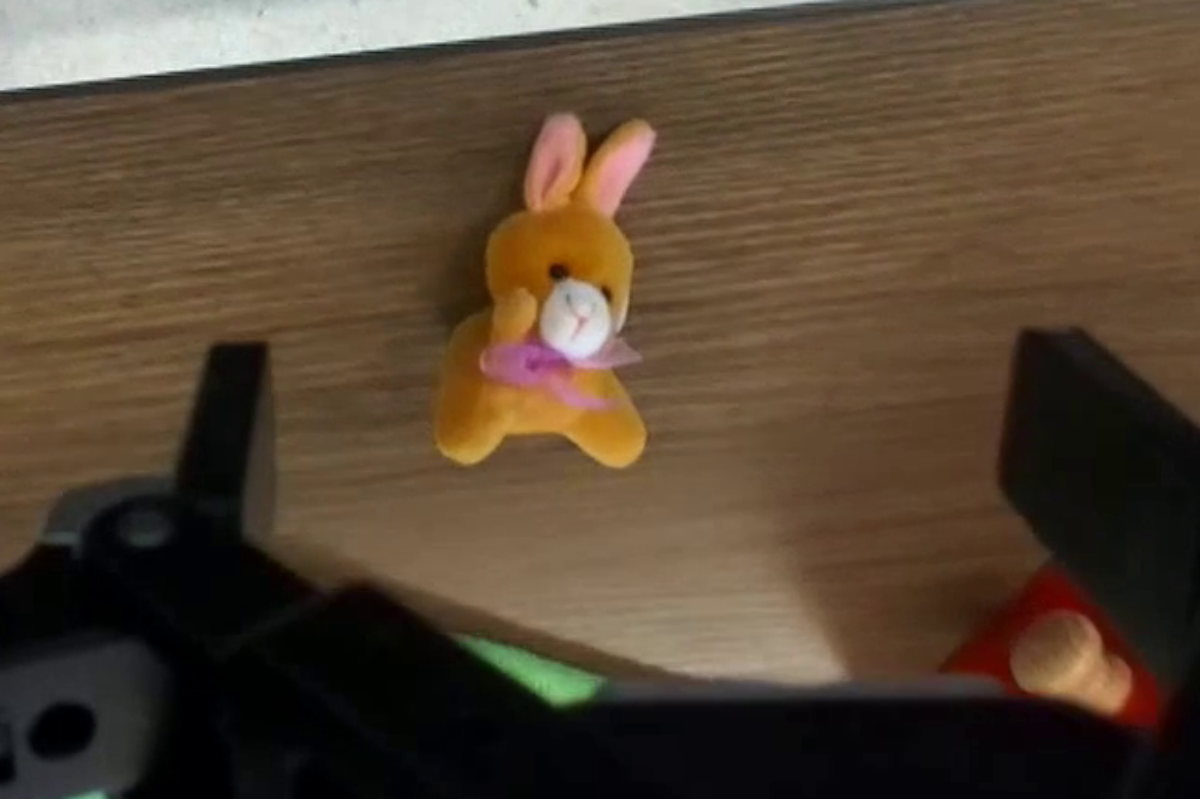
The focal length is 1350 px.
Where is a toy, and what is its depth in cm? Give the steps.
Position in the image: (536, 353)
Edges: (539, 433), (549, 119)
Apparent size = sqrt((549 - 539)^2 + (433 - 119)^2) = 314 px
True size: about 7.2 cm
Depth = focal length * true size / apparent size = 1350 * 7.2 / 314 = 31.0 cm
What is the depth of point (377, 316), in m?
0.333
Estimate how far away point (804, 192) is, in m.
0.326
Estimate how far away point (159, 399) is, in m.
0.336
